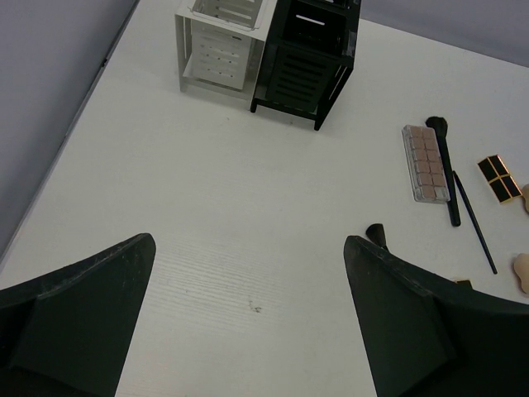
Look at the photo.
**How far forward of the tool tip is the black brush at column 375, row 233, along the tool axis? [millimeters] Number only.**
161

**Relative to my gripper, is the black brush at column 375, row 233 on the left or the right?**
right

